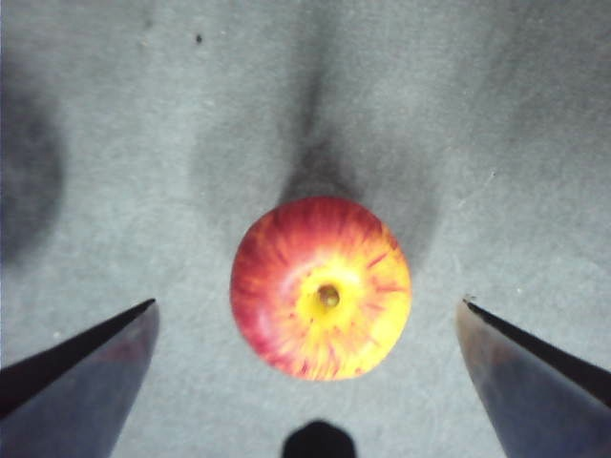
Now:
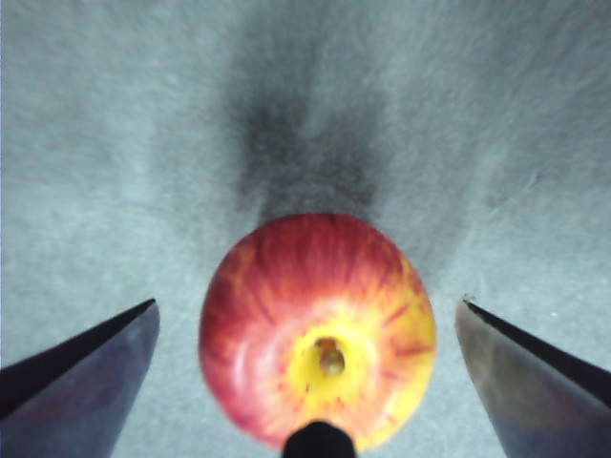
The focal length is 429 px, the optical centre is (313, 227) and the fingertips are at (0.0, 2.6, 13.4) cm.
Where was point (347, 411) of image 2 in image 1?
[342, 335]
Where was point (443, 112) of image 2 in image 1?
[417, 123]
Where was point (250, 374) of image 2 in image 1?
[269, 304]
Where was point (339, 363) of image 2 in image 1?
[335, 297]
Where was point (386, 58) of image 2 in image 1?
[371, 84]
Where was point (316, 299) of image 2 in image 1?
[317, 247]
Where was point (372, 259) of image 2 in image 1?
[358, 220]
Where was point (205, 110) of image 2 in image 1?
[234, 126]
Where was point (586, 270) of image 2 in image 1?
[542, 251]
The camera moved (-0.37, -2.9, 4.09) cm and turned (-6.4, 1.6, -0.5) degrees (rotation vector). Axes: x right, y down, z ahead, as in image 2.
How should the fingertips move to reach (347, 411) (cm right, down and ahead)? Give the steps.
In image 1: (342, 335)
Lens distortion: small
With the camera's turn undone = (342, 335) rotated by (6.4, -1.6, 0.5) degrees = (329, 285)
Disparity in y = 285 - 411 = -126 px
Pixels from centre = 285 - 227 = 58 px
Depth = (focal length · move down - pixels from centre · move ahead) / disparity = (429 · (-2.9) - 58 · 4.09) / (-126) = (-1244.1 - 237.22) / (-126) = -1481.32 / (-126) = 11.8 cm
Right of the camera = (x - centre x) · depth / focal length = (347 - 313) · 11.8 / 429 = 0.9 cm
Down from the camera = (y - centre y) · depth / focal length = (411 - 227) · 11.8 / 429 = 5.1 cm
Offset = (right, down, depth) - fingertips = (0.9, 5.1, 11.8) - (0.0, 2.6, 13.4) = (0.9, 2.5, -1.6) cm
Between the fingers? maybe
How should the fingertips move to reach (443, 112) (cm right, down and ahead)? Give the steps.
In image 1: (417, 123)
Lens distortion: small
With the camera's turn undone = (417, 123) rotated by (6.4, -1.6, 0.5) degrees = (409, 72)
Disparity in y = 72 - 112 = -40 px
Pixels from centre = 72 - 227 = -155 px
Depth = (focal length · move down - pixels from centre · move ahead) / disparity = (429 · (-2.9) - (-155) · 4.09) / (-40) = (-1244.1 - (-633.95)) / (-40) = -610.15 / (-40) = 15.3 cm
Right of the camera = (x - centre x) · depth / focal length = (443 - 313) · 15.3 / 429 = 4.6 cm
Down from the camera = (y - centre y) · depth / focal length = (112 - 227) · 15.3 / 429 = -4.1 cm
Offset = (right, down, depth) - fingertips = (4.6, -4.1, 15.3) - (0.0, 2.6, 13.4) = (4.6, -6.7, 1.9) cm
Between the fingers? no
